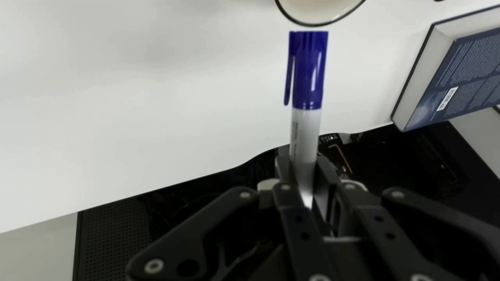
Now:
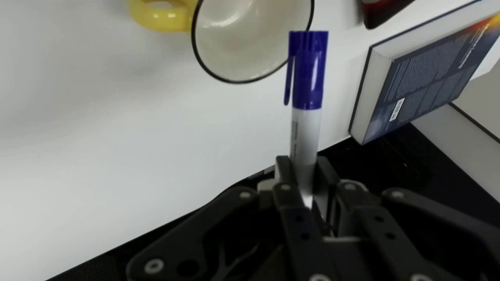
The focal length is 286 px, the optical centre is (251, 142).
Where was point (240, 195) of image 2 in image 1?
on the gripper
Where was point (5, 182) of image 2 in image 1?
[72, 98]
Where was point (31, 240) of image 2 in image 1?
[81, 161]
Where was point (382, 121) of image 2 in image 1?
[429, 109]
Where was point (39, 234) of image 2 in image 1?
[89, 157]
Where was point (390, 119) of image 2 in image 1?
[438, 109]
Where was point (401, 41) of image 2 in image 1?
[468, 22]
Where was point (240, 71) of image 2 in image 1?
[306, 12]
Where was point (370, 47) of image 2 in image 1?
[432, 24]
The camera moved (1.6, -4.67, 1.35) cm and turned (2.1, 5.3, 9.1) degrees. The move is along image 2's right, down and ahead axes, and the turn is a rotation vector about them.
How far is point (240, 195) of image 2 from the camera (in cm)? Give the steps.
Match in image 1: it moves with the camera, so can't triangulate
Estimated depth ≈ 11.9 cm
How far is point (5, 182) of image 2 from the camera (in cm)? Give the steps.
Match in image 1: (72, 98)
Lens distortion: small
Corrected for the turn = (72, 98) rotated by (-2.1, -5.3, -9.1) degrees = (29, 139)
Shift in y = 139 - 182 = -43 px
Pixels from centre = 139 - 142 = -3 px
Depth = (focal length · move down - pixels from centre · move ahead) / shift = (286 · (-4.67) - (-3) · 1.35) / (-43) = (-1335.62 - (-4.05)) / (-43) = -1331.57 / (-43) = 31.0 cm
